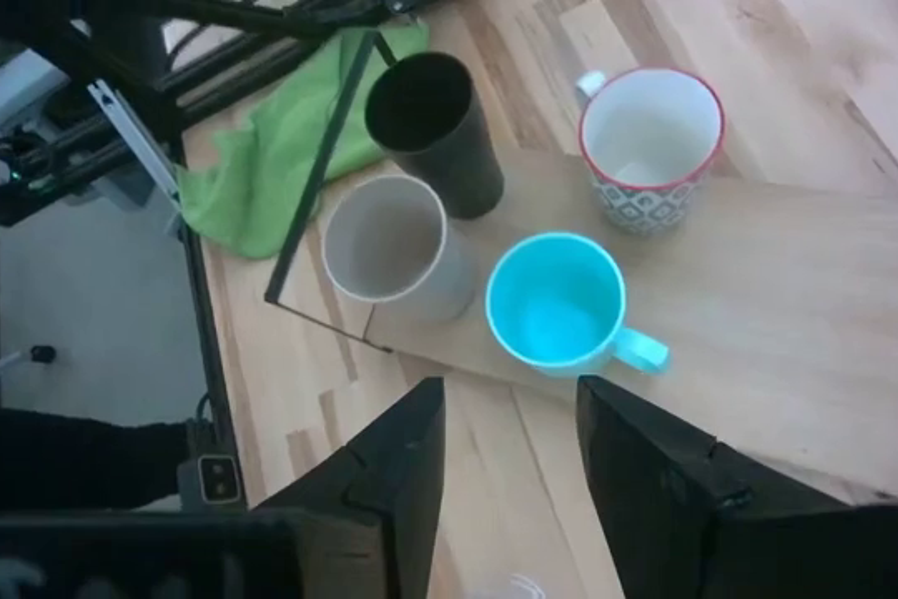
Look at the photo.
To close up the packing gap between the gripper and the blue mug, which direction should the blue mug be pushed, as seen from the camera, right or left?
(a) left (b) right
(a) left
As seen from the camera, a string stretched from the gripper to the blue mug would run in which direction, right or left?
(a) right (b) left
(a) right
